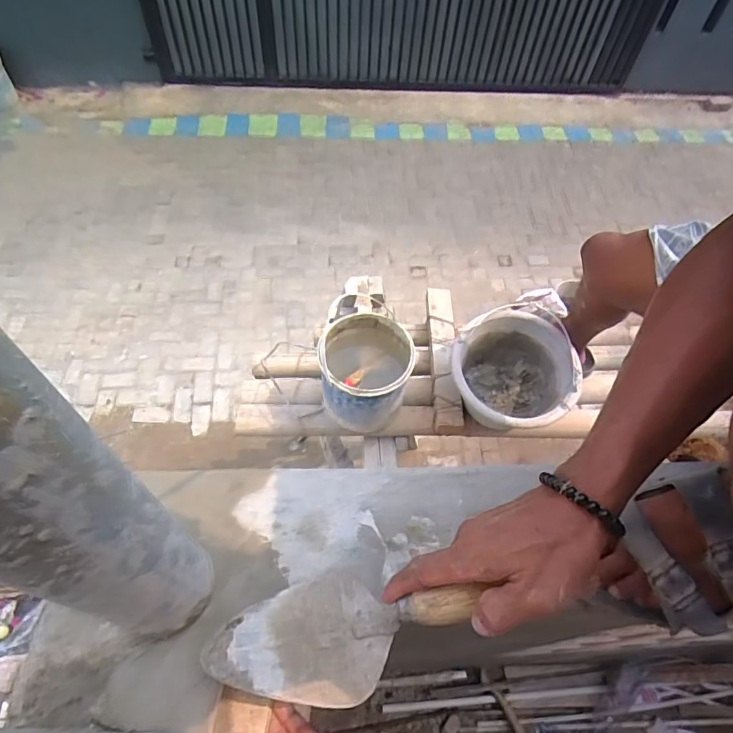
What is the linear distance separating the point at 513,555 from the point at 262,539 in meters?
0.230

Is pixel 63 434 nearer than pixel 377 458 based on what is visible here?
Yes

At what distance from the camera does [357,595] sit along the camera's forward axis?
39.0 centimetres

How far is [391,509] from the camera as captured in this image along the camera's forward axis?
0.460 metres

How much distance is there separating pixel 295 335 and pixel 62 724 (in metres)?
2.463

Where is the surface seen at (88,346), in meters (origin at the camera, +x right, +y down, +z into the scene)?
(-1.452, -0.106, 2.594)

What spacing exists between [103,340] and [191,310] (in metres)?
0.468

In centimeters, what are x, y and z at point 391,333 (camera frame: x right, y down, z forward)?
(4.9, -6.6, 98.9)

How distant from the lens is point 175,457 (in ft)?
7.524

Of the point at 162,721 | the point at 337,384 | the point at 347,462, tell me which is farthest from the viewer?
the point at 347,462

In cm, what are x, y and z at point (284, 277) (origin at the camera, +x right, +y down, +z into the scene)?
(-45.9, -50.2, 279.5)

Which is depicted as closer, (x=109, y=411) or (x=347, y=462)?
(x=347, y=462)

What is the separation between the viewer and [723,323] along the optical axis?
1.072ft

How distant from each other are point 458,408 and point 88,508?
0.855 meters

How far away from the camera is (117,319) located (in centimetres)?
256.4

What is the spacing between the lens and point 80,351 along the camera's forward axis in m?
2.592

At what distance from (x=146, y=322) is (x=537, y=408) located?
7.247 feet

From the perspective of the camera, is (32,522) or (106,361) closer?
(32,522)

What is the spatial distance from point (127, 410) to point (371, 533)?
2.240m

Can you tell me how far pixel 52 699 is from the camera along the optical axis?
359 mm

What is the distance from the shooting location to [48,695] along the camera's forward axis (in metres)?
0.360

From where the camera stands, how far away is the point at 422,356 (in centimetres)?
112.9

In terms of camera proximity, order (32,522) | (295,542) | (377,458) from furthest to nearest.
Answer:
(377,458) > (295,542) > (32,522)
